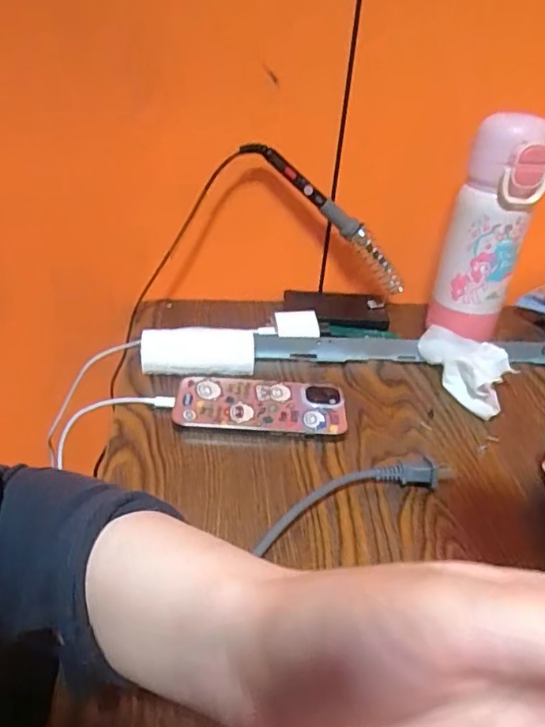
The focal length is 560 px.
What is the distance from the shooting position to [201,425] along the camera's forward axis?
45.0cm

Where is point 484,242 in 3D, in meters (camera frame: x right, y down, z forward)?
(0.192, -0.108, 0.526)

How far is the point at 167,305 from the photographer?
2.173 feet

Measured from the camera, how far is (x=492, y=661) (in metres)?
0.099

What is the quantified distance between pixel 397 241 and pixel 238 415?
1.892ft

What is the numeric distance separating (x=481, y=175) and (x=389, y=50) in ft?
0.761

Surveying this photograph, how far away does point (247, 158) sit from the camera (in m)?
0.561

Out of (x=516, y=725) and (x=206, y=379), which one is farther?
(x=206, y=379)

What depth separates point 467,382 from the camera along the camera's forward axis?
505mm

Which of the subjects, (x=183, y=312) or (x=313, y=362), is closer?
(x=313, y=362)

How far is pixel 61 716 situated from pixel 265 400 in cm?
28.0

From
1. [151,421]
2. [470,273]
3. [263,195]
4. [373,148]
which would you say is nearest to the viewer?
[151,421]

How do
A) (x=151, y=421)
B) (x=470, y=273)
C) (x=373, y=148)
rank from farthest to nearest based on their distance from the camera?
(x=373, y=148) > (x=470, y=273) > (x=151, y=421)

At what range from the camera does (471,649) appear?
10.0 centimetres

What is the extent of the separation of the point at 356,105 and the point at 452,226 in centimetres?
24.5

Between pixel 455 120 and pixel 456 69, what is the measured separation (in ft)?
0.287

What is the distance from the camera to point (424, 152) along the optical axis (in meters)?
0.824

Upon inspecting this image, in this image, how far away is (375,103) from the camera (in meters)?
0.710

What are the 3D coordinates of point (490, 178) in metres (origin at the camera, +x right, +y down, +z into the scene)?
(0.187, -0.157, 0.502)

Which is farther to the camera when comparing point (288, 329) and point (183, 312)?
point (183, 312)

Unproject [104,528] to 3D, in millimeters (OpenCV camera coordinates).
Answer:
(-65, 64, 212)

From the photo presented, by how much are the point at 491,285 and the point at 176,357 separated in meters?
0.304

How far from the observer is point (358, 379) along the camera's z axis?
0.536 metres
